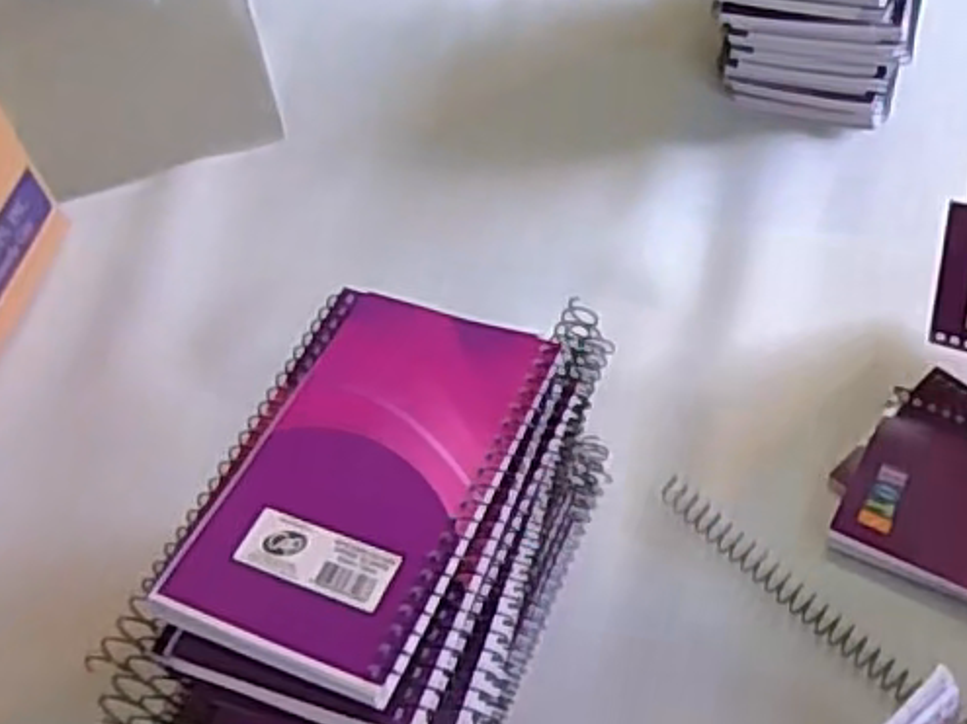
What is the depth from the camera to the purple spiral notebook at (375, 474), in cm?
35.7
